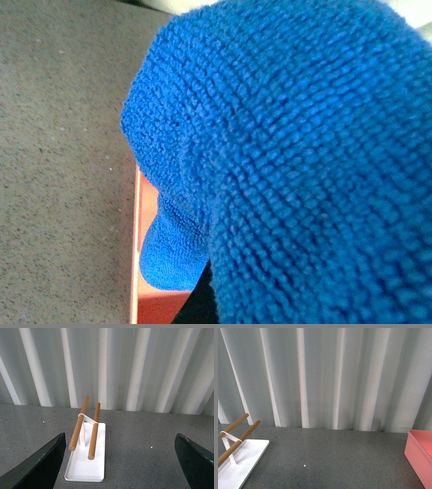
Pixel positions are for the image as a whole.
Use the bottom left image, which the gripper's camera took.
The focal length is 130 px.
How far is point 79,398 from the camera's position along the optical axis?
65.7cm

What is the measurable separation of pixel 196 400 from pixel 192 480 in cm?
67.5

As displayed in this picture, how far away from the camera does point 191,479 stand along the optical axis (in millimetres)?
83

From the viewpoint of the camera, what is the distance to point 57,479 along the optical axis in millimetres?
362

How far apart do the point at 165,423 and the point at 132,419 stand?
0.15 m

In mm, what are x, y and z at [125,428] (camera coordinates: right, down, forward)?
(77, 76, 563)

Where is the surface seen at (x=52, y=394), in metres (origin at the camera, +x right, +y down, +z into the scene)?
(-0.272, -0.078, 0.659)

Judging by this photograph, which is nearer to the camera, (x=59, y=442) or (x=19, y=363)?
(x=59, y=442)

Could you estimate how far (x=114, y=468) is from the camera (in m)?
0.40

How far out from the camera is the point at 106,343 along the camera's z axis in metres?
0.50

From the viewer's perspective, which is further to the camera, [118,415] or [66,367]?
[118,415]

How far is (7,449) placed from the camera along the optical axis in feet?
1.44

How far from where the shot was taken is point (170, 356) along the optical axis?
1.798 feet

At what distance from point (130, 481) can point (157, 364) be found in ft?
1.55

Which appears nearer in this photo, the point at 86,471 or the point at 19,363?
the point at 86,471

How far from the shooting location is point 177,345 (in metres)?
0.51

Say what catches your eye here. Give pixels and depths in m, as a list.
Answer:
- desktop [140,455]: 0.444 m

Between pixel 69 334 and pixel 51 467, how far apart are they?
0.53 m
